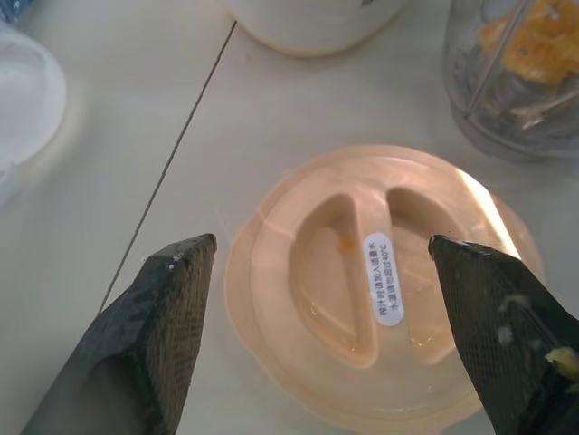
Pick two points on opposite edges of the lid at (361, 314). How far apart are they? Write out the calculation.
Real span ≈ 12.8 cm
Edges: (315, 411), (436, 158)
Apparent span = √((436 − 315)² + (411 − 158)²) = 280 px
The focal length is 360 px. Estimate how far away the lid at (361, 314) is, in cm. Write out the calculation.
Distance from the camera = focal length × real span ÷ apparent span = 360 × 12.8 ÷ 280 = 16.5 cm
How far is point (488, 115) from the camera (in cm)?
19.8
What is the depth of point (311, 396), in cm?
15.0
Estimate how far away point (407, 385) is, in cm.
14.2
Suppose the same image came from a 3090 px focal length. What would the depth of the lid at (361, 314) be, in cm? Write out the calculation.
Distance from the camera = focal length × real span ÷ apparent span = 3090 × 12.8 ÷ 280 = 141.3 cm
